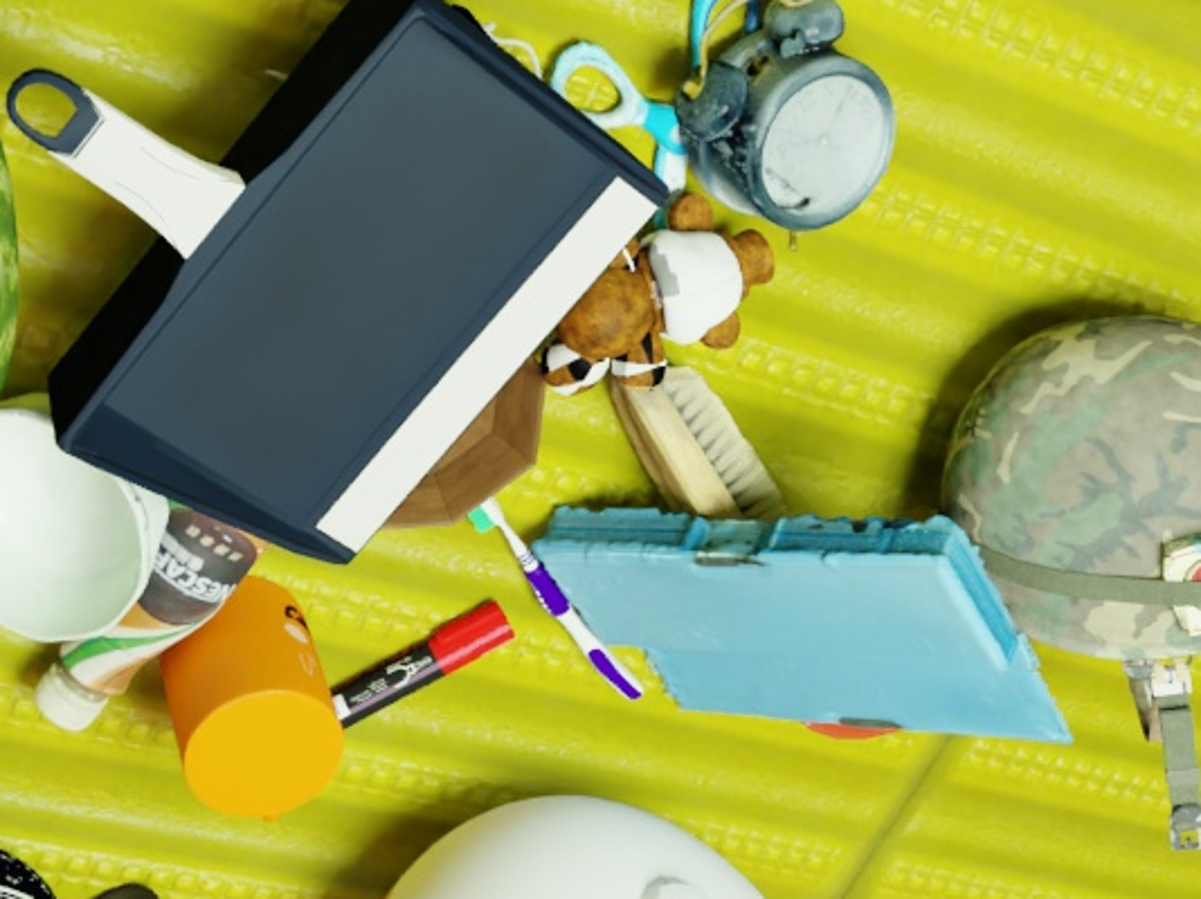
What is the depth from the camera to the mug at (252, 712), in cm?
102.5
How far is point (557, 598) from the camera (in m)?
1.077
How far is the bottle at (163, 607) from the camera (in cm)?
99.3
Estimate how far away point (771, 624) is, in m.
1.012
